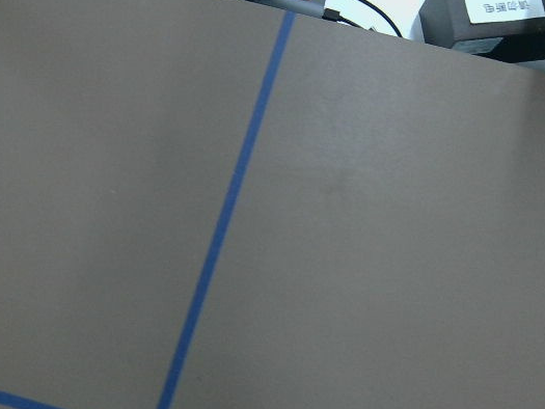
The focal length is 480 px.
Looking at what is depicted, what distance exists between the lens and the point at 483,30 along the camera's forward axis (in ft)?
1.616

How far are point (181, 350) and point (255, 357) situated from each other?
62mm

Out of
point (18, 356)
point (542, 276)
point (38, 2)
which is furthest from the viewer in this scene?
point (38, 2)

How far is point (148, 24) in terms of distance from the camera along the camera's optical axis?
45.0 centimetres

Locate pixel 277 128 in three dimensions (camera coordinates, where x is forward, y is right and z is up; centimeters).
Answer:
(43.5, 0.5, 6.9)

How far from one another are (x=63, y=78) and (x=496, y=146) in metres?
0.399

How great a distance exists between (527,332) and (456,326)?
61mm

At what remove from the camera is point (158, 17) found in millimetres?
452

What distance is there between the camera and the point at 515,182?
0.435 meters

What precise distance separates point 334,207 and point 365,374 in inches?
5.62

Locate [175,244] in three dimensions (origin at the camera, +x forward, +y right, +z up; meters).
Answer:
(0.410, -0.083, -0.035)

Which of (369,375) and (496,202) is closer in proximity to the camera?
(369,375)

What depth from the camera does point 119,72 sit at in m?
0.439

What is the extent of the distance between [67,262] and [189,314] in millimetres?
114

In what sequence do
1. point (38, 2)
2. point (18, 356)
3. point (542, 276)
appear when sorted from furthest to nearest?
point (38, 2) > point (542, 276) > point (18, 356)

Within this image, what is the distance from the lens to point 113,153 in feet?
1.389

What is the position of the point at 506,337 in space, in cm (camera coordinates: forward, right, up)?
(40.7, 19.6, -11.2)

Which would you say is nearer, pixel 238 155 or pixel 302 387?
pixel 302 387

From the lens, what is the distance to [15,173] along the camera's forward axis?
1.363 feet

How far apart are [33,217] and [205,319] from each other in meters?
0.174

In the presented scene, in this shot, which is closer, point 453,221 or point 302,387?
point 302,387

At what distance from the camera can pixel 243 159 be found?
42.8 cm

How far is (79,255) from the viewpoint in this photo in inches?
15.90
